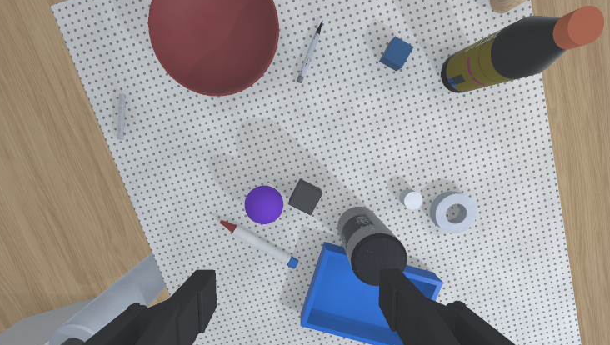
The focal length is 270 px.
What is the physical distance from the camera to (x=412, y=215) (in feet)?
1.407

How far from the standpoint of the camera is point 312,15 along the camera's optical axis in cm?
38.4

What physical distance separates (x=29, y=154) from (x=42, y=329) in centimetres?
73.4

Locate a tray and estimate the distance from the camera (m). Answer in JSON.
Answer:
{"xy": [354, 301], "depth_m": 0.446}

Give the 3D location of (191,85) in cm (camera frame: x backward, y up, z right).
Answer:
(-35.8, 11.6, -15.2)

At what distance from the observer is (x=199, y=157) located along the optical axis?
16.12 inches

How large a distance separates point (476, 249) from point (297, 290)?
0.301m

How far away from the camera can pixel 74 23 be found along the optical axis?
37.9 cm

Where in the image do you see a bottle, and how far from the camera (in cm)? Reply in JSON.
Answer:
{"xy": [520, 49], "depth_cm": 26.5}

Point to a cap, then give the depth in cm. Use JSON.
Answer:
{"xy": [411, 198], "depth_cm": 40.3}

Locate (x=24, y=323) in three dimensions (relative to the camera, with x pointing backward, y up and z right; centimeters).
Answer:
(-118.4, -68.5, -126.6)

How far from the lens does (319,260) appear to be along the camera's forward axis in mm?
424

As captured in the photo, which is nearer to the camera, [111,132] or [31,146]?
[111,132]

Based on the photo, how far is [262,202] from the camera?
0.365 metres

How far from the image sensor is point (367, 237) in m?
0.307

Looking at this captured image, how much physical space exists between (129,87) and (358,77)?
0.338m

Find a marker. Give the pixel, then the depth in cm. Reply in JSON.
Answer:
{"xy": [261, 244], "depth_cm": 41.5}

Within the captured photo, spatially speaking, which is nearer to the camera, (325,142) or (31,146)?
(325,142)

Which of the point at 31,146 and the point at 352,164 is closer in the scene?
the point at 352,164

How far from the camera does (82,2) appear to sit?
0.376 metres

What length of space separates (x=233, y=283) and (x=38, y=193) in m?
1.294

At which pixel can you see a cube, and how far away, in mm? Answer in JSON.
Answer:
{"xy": [305, 197], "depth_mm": 384}

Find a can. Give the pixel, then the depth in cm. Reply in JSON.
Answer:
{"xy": [369, 245], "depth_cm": 30.6}
